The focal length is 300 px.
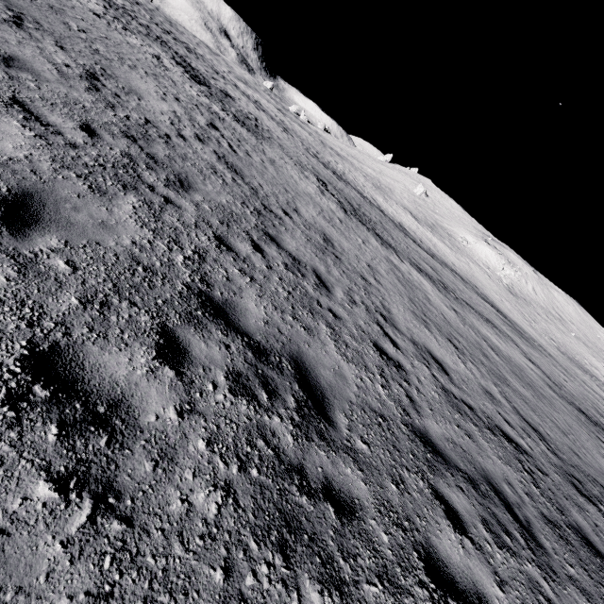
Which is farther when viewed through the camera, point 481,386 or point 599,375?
point 599,375

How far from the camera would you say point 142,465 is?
87.4 inches

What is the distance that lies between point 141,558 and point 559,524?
7411 mm

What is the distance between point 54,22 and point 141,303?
14048 mm

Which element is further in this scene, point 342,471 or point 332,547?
point 342,471

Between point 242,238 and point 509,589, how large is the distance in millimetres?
6919

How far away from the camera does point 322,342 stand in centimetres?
549

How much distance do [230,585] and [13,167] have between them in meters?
5.37

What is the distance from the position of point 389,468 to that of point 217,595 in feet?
8.63

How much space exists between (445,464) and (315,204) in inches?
498

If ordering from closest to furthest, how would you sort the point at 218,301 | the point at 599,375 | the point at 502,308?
the point at 218,301 < the point at 502,308 < the point at 599,375

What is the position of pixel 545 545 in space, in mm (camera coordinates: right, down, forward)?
(3835, 3835, 4766)

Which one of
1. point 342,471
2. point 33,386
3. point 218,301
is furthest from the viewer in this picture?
point 218,301

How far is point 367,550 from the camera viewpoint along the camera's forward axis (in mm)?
2805

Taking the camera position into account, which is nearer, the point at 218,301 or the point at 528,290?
the point at 218,301

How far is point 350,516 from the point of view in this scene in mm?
2980

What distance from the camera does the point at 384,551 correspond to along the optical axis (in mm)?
2908

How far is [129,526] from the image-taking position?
75.3 inches

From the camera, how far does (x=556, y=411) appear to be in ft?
43.1

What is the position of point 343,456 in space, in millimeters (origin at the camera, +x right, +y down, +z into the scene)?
(498, 1831, 3584)

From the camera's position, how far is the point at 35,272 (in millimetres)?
2955

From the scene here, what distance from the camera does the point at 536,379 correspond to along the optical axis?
1605 centimetres

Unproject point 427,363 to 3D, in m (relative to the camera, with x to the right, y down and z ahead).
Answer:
(3.30, 1.63, 7.98)
